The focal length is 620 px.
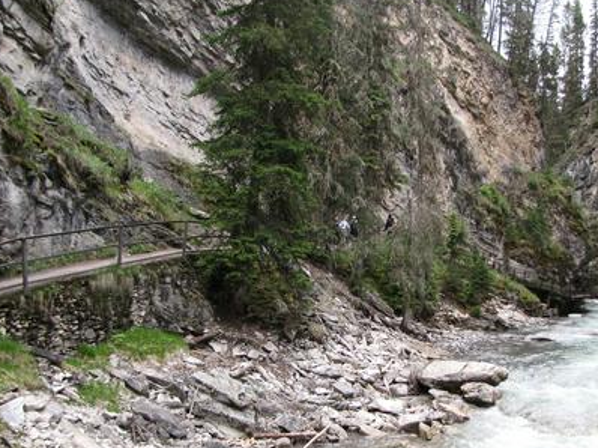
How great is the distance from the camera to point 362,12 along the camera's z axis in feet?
80.8

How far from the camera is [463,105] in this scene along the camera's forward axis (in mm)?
49432

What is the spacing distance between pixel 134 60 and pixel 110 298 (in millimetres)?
14428

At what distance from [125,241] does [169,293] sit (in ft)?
6.35

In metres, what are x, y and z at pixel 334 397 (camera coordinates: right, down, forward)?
(0.84, 4.10, 14.31)

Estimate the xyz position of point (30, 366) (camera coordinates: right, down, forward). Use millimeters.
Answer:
(-4100, 2203, 9834)

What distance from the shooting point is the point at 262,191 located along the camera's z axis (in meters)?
15.7

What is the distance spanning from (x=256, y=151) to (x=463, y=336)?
14.5 meters

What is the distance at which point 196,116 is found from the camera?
26.2 meters

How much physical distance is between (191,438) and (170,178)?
13.3 metres

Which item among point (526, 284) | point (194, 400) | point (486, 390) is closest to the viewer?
point (194, 400)

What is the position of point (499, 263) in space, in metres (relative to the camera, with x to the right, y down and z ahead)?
(13.58, 2.68, 40.63)

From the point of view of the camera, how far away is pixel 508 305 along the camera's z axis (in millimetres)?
34035

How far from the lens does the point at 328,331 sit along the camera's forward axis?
727 inches

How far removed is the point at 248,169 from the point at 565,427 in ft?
31.8

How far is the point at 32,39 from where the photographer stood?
1780 cm

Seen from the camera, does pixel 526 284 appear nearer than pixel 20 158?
No

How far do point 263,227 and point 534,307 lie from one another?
2596 centimetres

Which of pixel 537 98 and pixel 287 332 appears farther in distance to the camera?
pixel 537 98

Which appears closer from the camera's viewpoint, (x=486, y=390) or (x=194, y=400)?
(x=194, y=400)

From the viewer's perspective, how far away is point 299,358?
51.6 feet

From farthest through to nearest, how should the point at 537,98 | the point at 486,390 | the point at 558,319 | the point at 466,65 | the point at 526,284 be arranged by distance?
the point at 537,98 → the point at 466,65 → the point at 526,284 → the point at 558,319 → the point at 486,390

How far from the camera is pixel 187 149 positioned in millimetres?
24475
